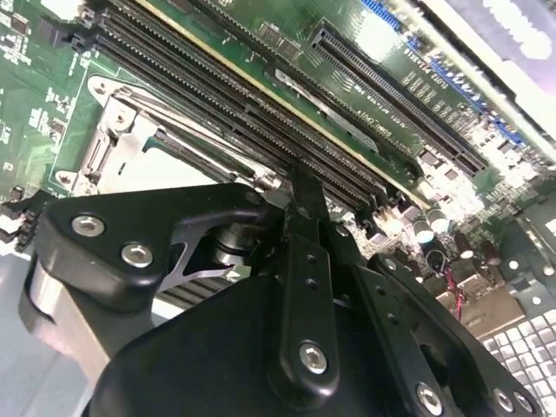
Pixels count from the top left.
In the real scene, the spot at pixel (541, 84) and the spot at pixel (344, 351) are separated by 6.7 cm, point to point.
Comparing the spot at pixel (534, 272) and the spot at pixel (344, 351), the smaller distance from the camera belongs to the spot at pixel (344, 351).
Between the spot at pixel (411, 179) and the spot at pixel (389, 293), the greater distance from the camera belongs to the spot at pixel (411, 179).
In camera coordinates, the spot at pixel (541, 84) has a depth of 6.3 cm.
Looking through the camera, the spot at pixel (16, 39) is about 13.2 cm away.
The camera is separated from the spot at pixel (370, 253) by 19.3 cm.
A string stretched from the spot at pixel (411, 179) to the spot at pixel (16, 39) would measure 16.7 cm.
